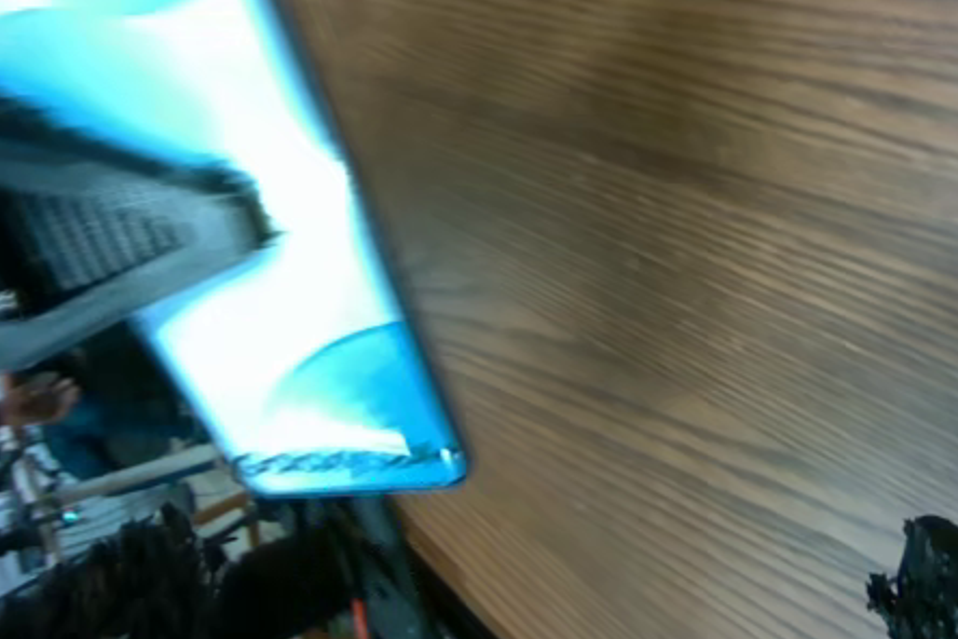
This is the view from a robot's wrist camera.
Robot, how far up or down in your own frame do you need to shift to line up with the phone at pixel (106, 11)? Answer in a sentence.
I'd say 0.06 m up.
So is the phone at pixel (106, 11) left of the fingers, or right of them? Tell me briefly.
Left, I think.
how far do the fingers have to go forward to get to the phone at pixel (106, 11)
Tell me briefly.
0.07 m forward.
